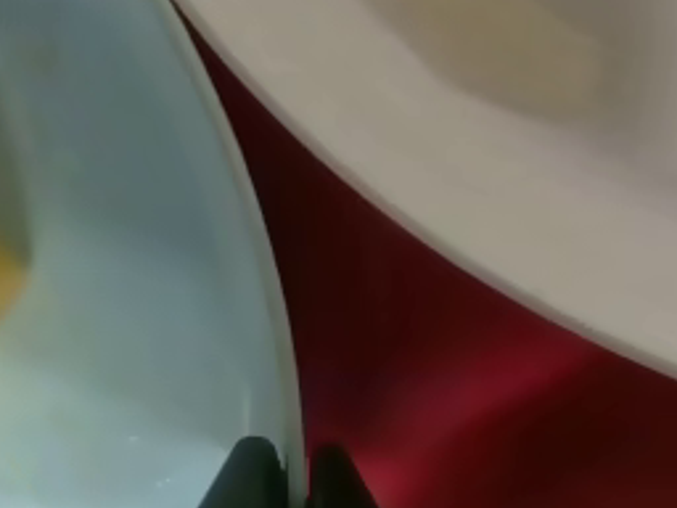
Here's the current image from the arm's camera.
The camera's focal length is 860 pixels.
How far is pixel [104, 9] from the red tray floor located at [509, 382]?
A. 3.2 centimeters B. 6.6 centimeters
B

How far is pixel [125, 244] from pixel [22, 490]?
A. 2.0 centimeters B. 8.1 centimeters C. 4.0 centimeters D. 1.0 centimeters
C

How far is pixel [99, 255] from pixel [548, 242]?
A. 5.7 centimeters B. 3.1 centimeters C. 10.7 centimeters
A

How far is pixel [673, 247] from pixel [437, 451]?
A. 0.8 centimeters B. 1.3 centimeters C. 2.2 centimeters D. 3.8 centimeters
D

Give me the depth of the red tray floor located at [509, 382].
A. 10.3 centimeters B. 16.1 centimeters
A

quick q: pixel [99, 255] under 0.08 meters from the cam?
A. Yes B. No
B

